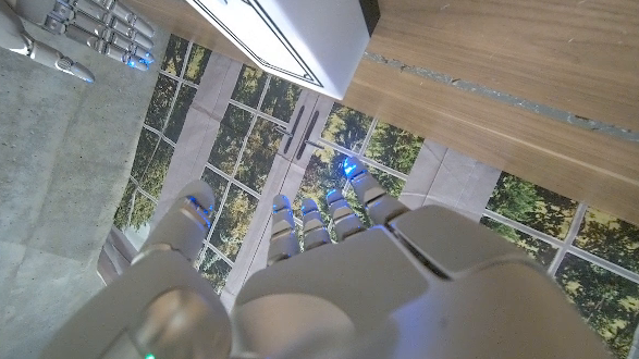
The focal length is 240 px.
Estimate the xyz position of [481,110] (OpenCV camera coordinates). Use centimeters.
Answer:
(19.9, -7.8, 31.1)

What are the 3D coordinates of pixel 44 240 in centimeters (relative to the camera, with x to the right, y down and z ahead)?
(-94.6, 19.4, 79.1)

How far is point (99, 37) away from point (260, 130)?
38.9cm

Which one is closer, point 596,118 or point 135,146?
point 596,118

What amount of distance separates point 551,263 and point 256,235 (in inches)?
24.40

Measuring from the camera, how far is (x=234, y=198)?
0.702 metres

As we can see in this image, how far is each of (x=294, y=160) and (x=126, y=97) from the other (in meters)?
0.684

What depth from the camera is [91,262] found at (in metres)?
0.946

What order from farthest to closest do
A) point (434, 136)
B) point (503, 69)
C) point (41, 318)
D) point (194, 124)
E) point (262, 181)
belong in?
point (41, 318)
point (194, 124)
point (262, 181)
point (434, 136)
point (503, 69)

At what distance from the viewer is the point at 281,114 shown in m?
0.671

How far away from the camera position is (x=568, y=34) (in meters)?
0.170

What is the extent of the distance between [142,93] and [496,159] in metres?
1.085

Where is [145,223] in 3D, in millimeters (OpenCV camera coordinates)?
(-627, 146, 844)

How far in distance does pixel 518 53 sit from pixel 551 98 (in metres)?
0.064

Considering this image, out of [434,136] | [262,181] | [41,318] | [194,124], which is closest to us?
[434,136]

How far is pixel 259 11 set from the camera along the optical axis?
15.2 cm

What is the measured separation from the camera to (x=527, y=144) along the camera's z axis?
13.19 inches

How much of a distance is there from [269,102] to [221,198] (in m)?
0.297

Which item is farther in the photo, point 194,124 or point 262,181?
point 194,124

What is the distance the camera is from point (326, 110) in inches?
24.53

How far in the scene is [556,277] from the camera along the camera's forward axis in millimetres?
441

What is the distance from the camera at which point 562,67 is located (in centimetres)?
19.7

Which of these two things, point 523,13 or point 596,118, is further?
point 596,118
